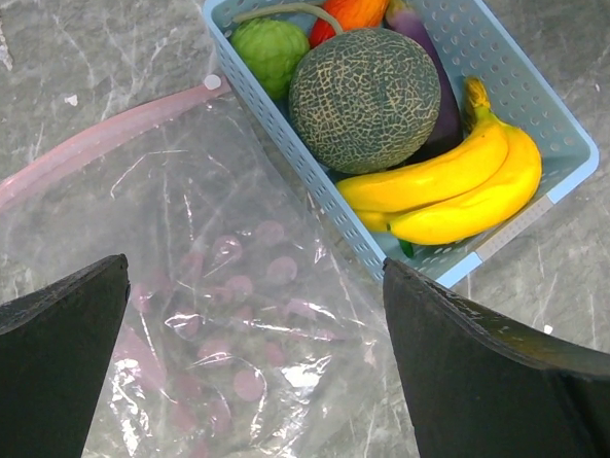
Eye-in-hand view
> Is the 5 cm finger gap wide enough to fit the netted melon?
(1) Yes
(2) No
2
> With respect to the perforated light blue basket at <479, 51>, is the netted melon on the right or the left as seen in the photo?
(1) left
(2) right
1
